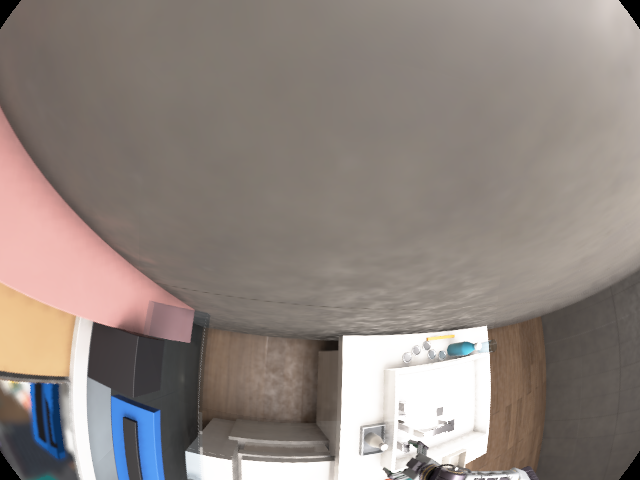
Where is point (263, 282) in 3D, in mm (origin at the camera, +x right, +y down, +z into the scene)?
(-80, 60, 317)

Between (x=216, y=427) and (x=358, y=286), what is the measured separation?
54.31 inches

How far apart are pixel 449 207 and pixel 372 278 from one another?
0.158 meters

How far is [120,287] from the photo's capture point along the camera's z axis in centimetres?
26.1

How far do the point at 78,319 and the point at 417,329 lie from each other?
3.870ft

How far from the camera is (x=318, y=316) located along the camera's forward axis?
0.562 metres

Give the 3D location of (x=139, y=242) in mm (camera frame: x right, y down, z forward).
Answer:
(-216, 3, 218)

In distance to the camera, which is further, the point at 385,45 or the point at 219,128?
the point at 219,128

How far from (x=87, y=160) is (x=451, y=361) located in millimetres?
1184

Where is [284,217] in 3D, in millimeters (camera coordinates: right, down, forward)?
(-26, -17, 169)

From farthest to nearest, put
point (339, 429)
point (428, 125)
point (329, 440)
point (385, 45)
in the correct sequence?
point (329, 440)
point (339, 429)
point (428, 125)
point (385, 45)

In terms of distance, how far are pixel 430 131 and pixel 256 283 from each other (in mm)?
294

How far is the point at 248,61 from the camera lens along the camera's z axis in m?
0.069

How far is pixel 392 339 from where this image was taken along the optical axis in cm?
89.8

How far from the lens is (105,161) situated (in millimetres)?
105

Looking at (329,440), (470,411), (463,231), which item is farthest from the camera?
(329,440)

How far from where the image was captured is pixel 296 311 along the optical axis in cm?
50.9

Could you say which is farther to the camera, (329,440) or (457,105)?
(329,440)

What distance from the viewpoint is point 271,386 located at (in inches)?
51.45

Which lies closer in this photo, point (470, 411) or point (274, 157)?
point (274, 157)

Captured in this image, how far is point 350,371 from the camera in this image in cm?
80.3

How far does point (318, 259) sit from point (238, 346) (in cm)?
145.4

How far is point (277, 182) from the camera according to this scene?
0.135 meters
